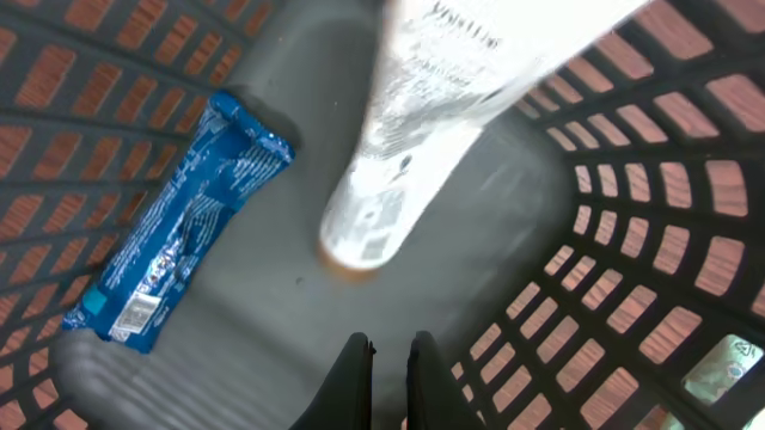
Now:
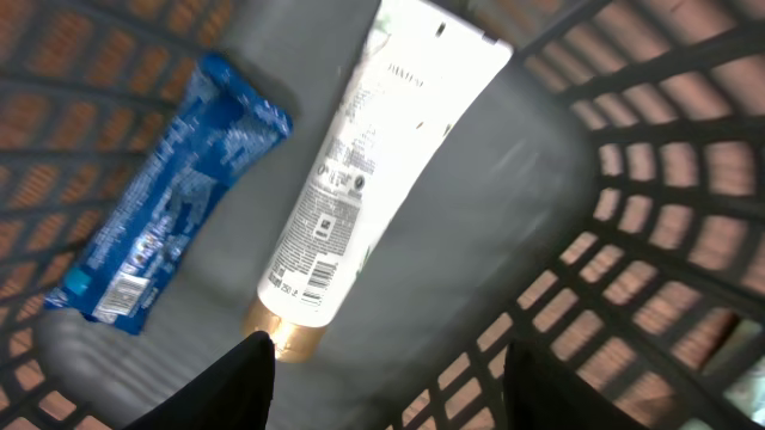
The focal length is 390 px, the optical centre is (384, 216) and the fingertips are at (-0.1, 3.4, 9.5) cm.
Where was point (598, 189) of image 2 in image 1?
[575, 205]
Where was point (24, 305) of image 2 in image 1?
[44, 325]
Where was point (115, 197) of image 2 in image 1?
[131, 223]
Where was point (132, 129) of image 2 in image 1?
[149, 160]
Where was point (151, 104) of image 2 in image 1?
[167, 138]
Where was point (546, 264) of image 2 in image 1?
[531, 276]
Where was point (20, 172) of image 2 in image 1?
[52, 200]
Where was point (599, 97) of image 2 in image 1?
[568, 124]
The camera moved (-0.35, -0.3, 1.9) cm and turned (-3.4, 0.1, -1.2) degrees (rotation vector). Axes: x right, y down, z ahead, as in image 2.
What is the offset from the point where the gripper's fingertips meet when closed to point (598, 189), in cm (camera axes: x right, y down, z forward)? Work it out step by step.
Same point in image 1: (575, 205)
Lens distortion: small
Corrected for the turn = (575, 205) rotated by (3.4, -0.1, 1.2) degrees = (575, 186)
Parallax in x = 575 - 598 = -23 px
Pixels from centre = 575 - 384 = 191 px
Depth = (focal length * move right - pixels from centre * move ahead) / parallax = (390 * (-0.35) - 191 * 1.9) / (-23) = (-136.5 - 362.9) / (-23) = -499.4 / (-23) = 21.7 cm
Right of the camera = (x - centre x) * depth / focal length = (598 - 384) * 21.7 / 390 = 11.9 cm
Down from the camera = (y - centre y) * depth / focal length = (189 - 216) * 21.7 / 390 = -1.5 cm
Offset = (right, down, depth) - fingertips = (11.9, -1.5, 21.7) - (-0.1, 3.4, 9.5) = (12.0, -4.9, 12.2) cm
Would the fingertips close on that exact spot? no
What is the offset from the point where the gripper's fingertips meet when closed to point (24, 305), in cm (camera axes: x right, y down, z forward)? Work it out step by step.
Same point in image 1: (44, 325)
Lens distortion: small
Corrected for the turn = (44, 325) rotated by (3.4, -0.1, 1.2) degrees = (46, 294)
Parallax in x = 46 - 24 = 22 px
Pixels from centre = 46 - 384 = -338 px
Depth = (focal length * move right - pixels from centre * move ahead) / parallax = (390 * (-0.35) - (-338) * 1.9) / 22 = (-136.5 - (-642.2)) / 22 = 505.7 / 22 = 23.0 cm
Right of the camera ~ -21.5 cm
Down from the camera ~ 5.3 cm
Offset = (right, down, depth) - fingertips = (-21.5, 5.3, 23.0) - (-0.1, 3.4, 9.5) = (-21.4, 1.9, 13.5) cm
Would the fingertips close on that exact spot? no
